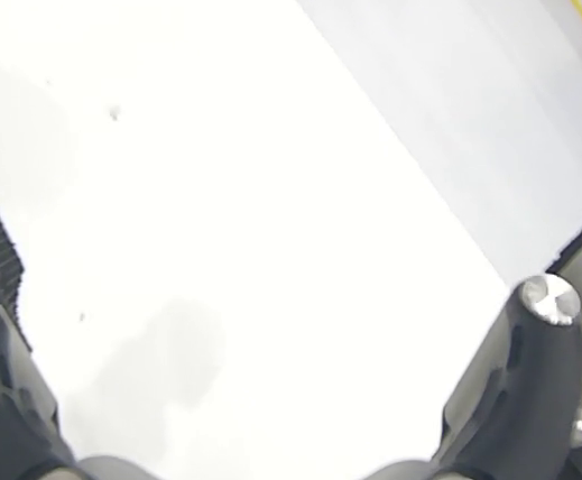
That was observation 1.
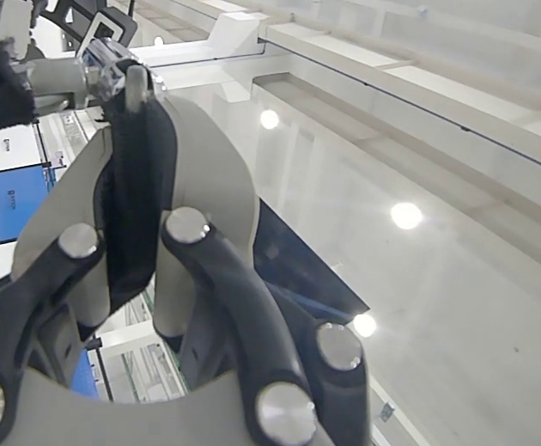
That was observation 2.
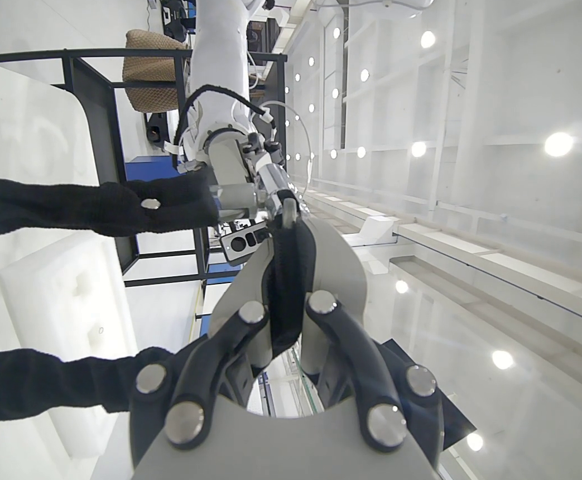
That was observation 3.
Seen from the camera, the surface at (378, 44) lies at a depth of 4.83 m.
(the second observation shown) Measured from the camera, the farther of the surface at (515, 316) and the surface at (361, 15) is the surface at (361, 15).
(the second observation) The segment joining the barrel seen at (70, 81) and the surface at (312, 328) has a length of 0.09 m.
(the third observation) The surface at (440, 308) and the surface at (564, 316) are 1.51 m apart.
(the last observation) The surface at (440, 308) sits 4.08 m from the camera.
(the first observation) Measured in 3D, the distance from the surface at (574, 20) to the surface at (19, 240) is 2.60 m.
